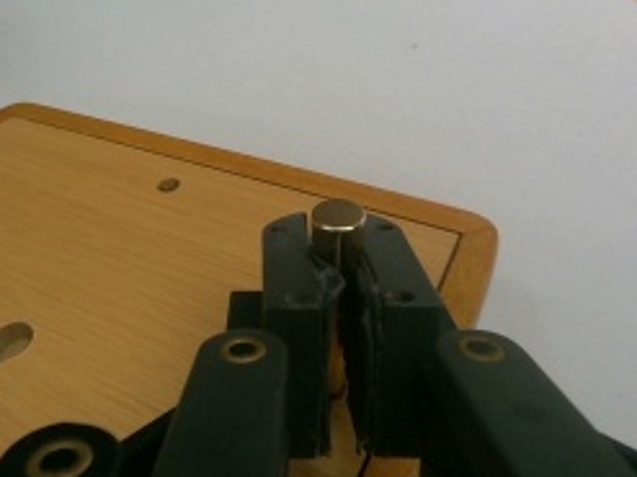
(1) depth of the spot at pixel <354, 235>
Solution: 95 mm
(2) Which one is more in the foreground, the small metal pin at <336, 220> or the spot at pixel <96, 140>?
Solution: the small metal pin at <336, 220>
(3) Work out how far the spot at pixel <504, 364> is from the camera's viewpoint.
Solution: 69 mm
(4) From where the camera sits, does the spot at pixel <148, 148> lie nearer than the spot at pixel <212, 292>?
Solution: no
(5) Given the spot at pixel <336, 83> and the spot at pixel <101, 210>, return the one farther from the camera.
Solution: the spot at pixel <336, 83>
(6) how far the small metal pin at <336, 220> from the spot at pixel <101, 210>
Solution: 95 mm
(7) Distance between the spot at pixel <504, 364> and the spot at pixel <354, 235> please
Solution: 34 mm
